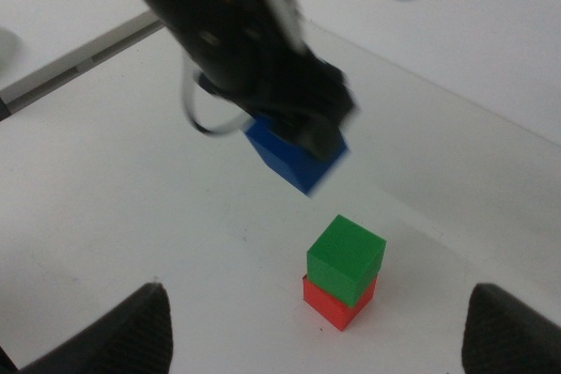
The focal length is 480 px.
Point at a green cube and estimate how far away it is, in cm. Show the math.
Pixel: (345, 254)
Endpoints: (324, 289), (364, 228)
Span in pixels = √((364 − 324)² + (289 − 228)²) = 73 px
True span ≈ 6.5 cm
Distance = focal length × true span ÷ span in pixels = 480 × 6.5 ÷ 73 = 42.7 cm
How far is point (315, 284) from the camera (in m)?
0.442
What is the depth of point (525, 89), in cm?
58.1
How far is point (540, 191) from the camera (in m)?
0.563
